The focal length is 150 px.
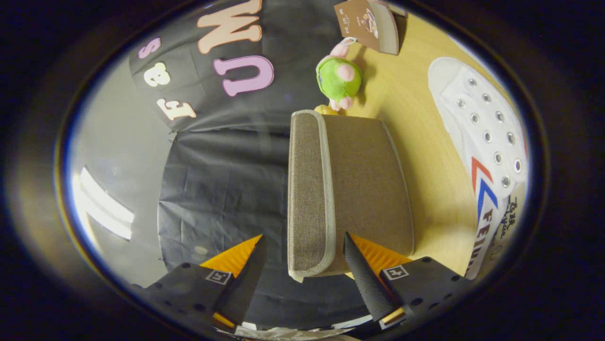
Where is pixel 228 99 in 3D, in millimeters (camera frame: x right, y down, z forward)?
(-496, -559, 778)

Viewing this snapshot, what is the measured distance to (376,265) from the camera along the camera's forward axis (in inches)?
3.21

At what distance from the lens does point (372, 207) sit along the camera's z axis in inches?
7.02

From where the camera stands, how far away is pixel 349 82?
0.270 metres

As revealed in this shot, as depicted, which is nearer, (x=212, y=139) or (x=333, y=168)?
(x=333, y=168)

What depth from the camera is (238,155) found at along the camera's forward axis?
3.280ft

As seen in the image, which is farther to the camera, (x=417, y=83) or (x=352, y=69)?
(x=352, y=69)

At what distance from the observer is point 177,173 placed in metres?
0.937

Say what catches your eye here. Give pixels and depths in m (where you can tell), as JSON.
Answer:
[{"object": "white lace-up shoe", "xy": [482, 128]}, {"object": "brown book", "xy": [371, 23]}, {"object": "brown fabric storage box", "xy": [373, 184], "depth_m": 0.192}, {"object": "wooden table", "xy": [416, 123], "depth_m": 0.174}]

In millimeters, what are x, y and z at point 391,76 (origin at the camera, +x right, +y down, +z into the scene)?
(154, -206, 190)

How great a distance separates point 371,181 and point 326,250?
115mm

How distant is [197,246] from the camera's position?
0.747 metres

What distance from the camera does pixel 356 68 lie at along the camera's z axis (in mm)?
250

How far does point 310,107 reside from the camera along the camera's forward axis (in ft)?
2.775

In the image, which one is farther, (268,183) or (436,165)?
(268,183)

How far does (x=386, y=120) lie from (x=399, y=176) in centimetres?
13.2

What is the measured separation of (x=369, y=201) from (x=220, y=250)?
97.4cm

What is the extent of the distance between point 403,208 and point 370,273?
0.489 feet
